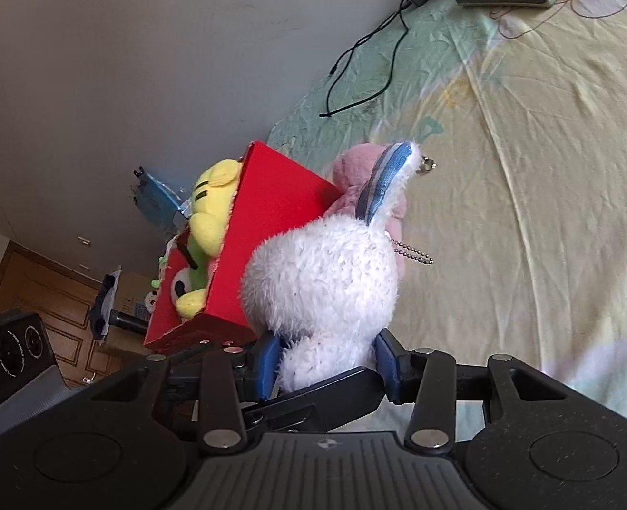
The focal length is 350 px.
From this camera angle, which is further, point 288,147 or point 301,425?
point 288,147

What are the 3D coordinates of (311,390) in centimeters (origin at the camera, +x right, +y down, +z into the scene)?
(-0.1, 4.1, 10.2)

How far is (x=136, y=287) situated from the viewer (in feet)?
4.617

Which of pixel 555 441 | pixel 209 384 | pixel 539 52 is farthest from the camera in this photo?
pixel 539 52

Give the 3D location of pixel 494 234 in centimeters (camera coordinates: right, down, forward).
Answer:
(12.3, -1.4, 22.0)

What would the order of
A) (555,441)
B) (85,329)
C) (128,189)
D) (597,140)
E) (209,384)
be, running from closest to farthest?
1. (555,441)
2. (209,384)
3. (597,140)
4. (128,189)
5. (85,329)

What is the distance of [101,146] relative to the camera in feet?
3.214

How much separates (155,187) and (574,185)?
3.684 feet

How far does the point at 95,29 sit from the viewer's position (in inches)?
23.02

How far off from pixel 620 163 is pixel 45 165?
5.354ft

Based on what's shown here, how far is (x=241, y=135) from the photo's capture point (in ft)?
2.885

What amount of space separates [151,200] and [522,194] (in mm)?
1160

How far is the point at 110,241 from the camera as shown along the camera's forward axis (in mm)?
1647

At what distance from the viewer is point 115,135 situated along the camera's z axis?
0.926 meters

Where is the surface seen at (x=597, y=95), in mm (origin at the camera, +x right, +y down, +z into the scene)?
(196, -111, 168)

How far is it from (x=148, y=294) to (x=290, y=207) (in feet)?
3.896

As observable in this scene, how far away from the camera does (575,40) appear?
191 millimetres

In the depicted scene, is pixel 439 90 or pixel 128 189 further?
pixel 128 189

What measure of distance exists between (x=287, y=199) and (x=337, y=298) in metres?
0.244

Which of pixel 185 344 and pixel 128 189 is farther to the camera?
pixel 128 189

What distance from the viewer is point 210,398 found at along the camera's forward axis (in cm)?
7.1

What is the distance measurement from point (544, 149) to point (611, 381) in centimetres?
16.0

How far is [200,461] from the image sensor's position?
5.2 centimetres
